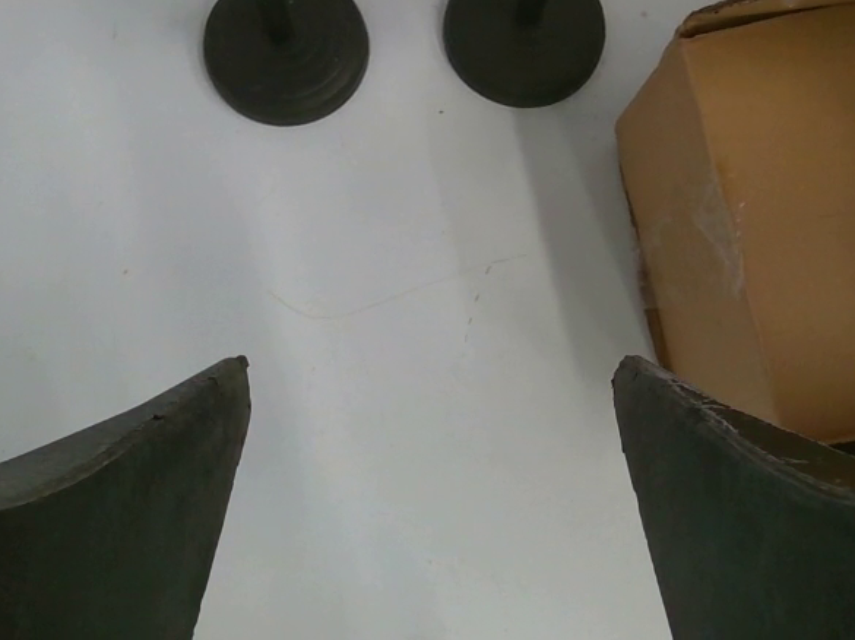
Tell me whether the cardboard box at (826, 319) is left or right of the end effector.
Right

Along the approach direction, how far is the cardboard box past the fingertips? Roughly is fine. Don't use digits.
Eight centimetres

